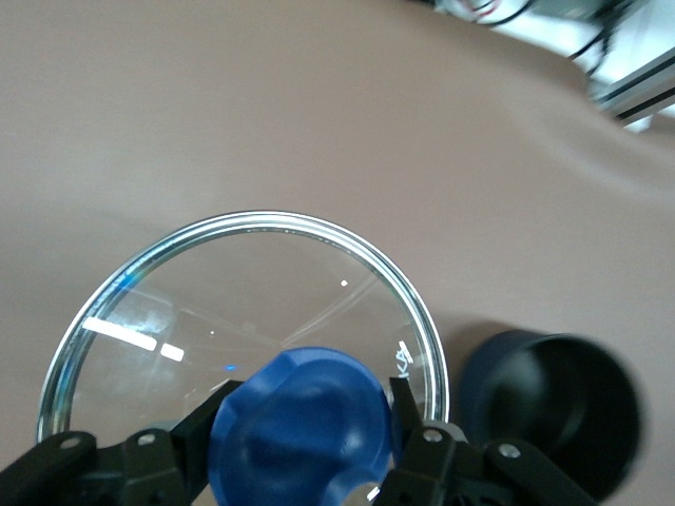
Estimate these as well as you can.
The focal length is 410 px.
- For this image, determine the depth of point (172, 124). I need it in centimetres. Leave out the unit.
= 44.5
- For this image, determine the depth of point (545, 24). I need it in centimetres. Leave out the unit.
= 47.9
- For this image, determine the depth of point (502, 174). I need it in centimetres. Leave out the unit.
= 48.2
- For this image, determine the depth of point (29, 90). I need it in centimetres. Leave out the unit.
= 43.1
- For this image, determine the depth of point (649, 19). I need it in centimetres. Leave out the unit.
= 46.6
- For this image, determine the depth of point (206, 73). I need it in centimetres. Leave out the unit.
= 45.1
